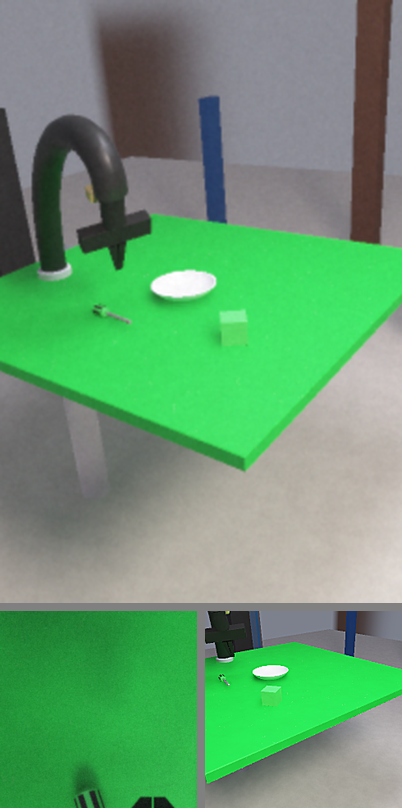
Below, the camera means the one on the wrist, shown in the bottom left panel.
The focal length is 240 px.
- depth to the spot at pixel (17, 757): 29 centimetres
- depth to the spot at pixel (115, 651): 33 centimetres
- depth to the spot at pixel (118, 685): 31 centimetres
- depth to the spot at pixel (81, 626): 35 centimetres
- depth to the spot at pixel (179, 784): 25 centimetres
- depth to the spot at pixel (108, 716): 29 centimetres
